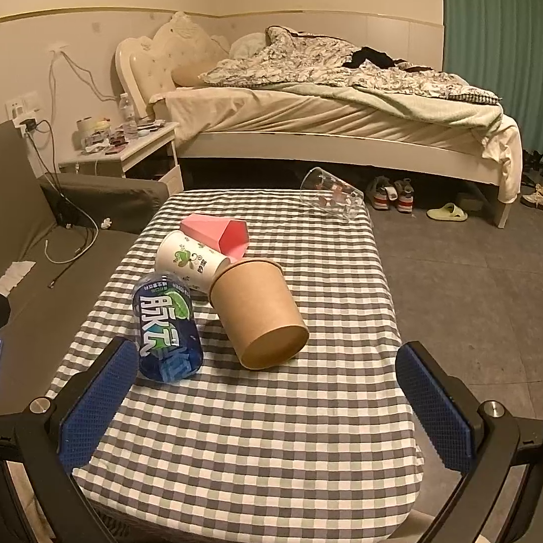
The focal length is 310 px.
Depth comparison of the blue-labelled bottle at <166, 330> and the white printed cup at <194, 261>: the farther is the white printed cup.
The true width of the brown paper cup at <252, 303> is 3 inches.
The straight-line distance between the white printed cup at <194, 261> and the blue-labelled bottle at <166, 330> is 5 inches.
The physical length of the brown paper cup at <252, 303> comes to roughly 5 inches.
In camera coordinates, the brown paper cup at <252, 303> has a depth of 11 inches.
